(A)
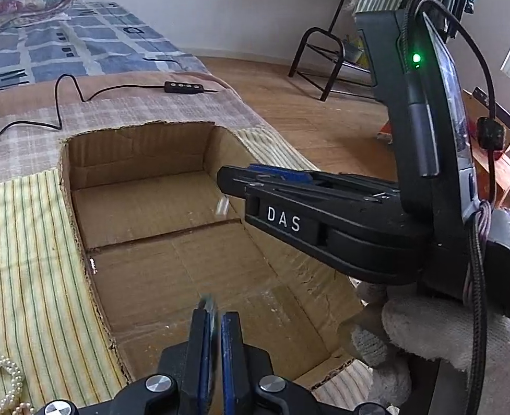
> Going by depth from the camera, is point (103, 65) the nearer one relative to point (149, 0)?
Yes.
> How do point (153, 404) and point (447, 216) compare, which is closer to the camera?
Point (153, 404).
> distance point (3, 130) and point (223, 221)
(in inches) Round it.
12 in.
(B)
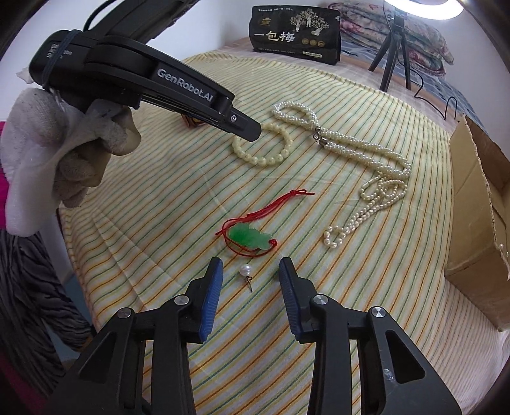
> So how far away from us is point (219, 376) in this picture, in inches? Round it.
3 in.
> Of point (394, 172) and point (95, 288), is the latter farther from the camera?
No.
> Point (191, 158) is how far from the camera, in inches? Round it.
7 in.
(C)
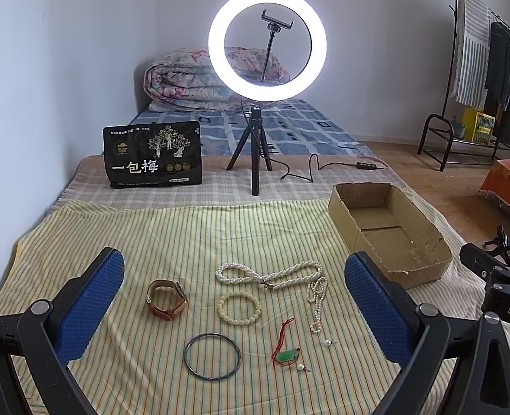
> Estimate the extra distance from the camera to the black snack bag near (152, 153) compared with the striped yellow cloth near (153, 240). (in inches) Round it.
5 in.
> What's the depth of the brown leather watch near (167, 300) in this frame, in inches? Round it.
14 in.
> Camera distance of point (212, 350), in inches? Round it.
12 in.
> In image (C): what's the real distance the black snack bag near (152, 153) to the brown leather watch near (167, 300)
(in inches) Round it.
14 in.
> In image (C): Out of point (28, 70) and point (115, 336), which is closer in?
Point (115, 336).
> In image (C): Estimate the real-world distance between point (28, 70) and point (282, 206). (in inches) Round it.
24 in.
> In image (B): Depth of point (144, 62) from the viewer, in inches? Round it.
2 in.
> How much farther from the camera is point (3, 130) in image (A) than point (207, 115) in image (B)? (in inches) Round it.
9 in.
